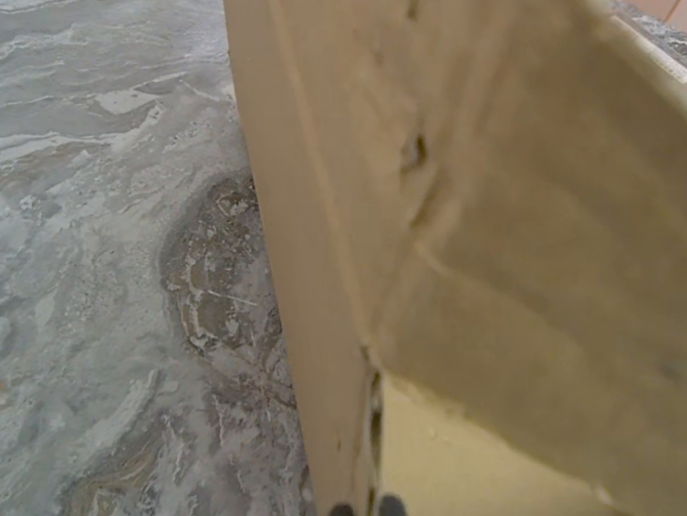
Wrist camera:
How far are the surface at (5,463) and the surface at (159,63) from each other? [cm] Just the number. 25
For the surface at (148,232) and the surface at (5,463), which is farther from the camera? surface at (148,232)
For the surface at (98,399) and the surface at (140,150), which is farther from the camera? surface at (140,150)
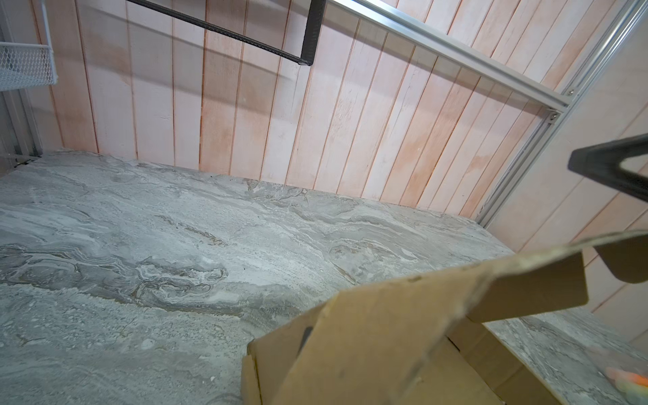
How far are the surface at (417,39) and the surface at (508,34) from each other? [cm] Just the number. 27
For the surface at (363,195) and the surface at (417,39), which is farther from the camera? surface at (363,195)
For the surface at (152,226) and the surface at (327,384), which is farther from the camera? surface at (152,226)
